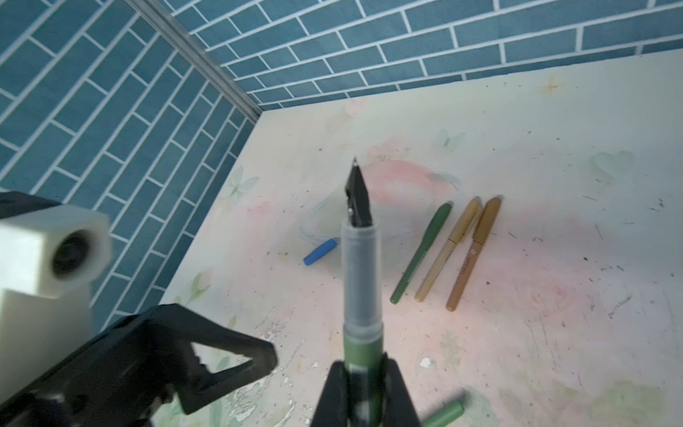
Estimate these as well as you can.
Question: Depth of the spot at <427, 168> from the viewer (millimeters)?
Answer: 431 mm

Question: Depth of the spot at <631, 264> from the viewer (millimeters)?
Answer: 260 mm

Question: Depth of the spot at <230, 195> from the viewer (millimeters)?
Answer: 691 mm

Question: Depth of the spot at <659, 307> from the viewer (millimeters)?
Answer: 238 mm

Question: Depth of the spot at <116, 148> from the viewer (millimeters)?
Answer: 612 mm

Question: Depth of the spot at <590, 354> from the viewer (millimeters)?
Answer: 250 mm

